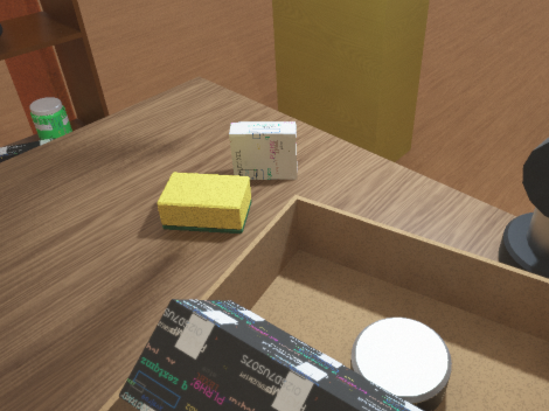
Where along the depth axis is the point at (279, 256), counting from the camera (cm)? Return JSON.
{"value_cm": 56.3}
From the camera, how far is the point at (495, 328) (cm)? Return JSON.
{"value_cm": 50.1}
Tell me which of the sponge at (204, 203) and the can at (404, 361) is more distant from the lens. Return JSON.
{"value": "sponge"}
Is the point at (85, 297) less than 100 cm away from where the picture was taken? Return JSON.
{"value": true}
